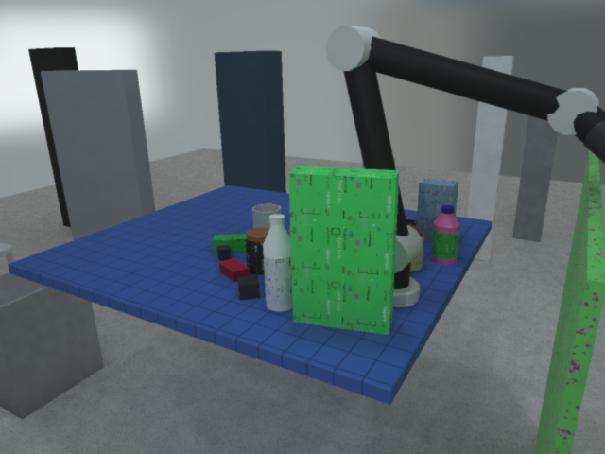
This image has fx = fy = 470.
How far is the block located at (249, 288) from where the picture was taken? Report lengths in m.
Looks like 1.021 meters.
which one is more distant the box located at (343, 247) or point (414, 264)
Point (414, 264) sits farther back.
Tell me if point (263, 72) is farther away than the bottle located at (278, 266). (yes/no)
Yes
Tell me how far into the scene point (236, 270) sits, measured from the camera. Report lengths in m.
Somewhere near 1.107 meters.
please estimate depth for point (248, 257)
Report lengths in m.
It's 1.143 meters away.
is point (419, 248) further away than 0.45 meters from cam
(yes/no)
Yes
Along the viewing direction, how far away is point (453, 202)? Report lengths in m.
Roughly 1.274 meters.
